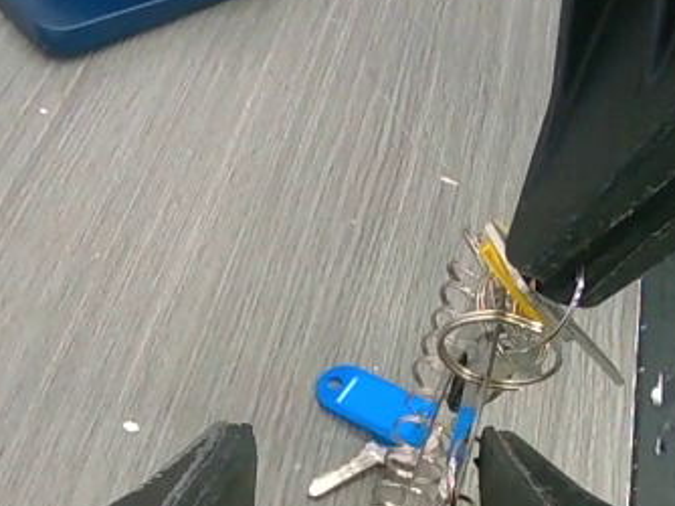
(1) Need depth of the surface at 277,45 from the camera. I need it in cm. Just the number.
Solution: 43.0
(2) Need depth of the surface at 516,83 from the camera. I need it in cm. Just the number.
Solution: 42.9
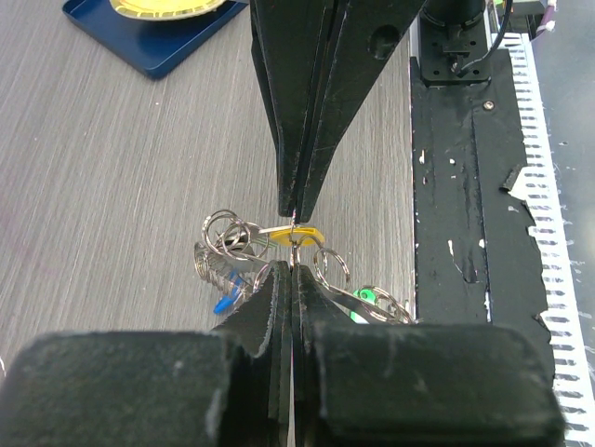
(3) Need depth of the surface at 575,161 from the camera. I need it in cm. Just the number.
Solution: 34.0
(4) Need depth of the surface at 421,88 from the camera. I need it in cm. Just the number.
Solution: 39.0
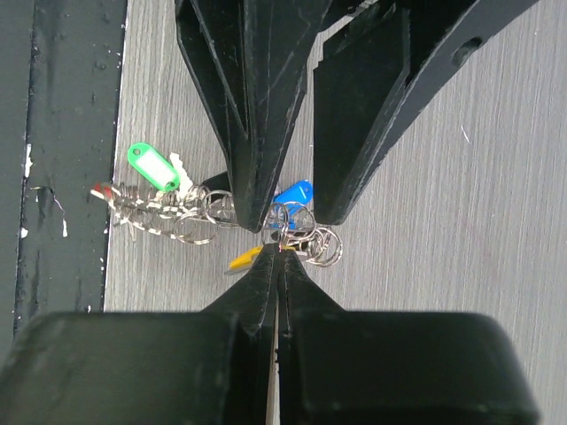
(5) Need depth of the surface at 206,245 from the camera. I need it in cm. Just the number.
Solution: 31.2
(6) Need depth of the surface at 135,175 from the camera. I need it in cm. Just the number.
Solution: 28.7
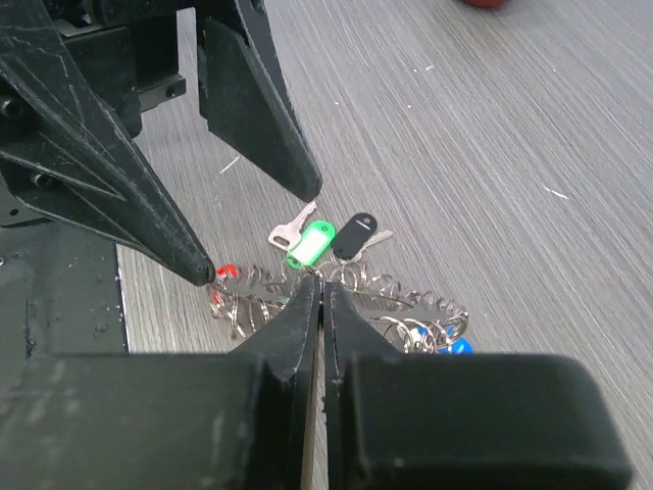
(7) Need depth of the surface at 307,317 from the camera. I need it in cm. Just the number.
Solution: 10.5
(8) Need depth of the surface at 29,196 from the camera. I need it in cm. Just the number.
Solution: 14.6
